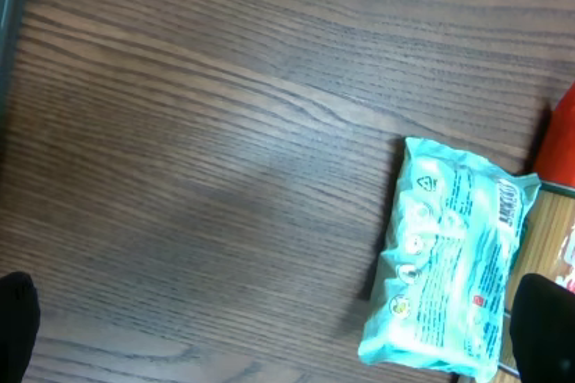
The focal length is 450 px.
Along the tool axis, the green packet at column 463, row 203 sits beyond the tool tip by 139 mm.
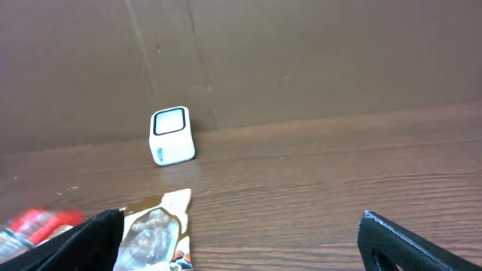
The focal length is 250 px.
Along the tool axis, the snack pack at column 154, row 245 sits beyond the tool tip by 149 mm.
